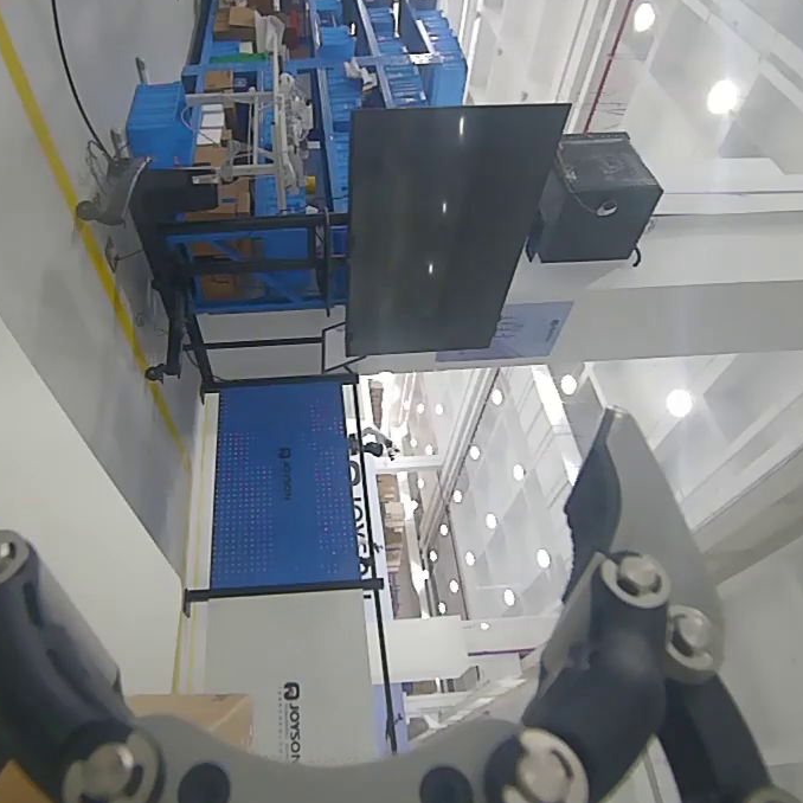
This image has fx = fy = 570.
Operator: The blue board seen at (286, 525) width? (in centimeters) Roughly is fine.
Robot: About 86 cm.
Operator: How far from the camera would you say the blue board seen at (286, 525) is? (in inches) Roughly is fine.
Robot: The camera is 136 in from the blue board seen at (286, 525).
